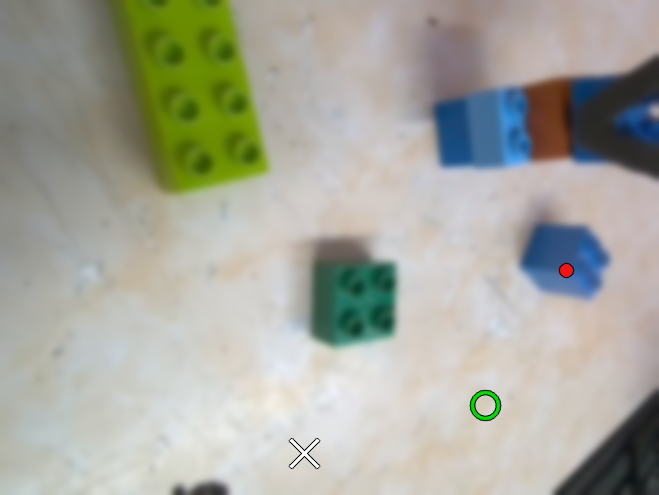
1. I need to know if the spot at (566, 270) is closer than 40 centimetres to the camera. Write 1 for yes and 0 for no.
1
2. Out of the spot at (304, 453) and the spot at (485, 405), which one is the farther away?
the spot at (485, 405)
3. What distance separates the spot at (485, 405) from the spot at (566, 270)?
9.1 centimetres
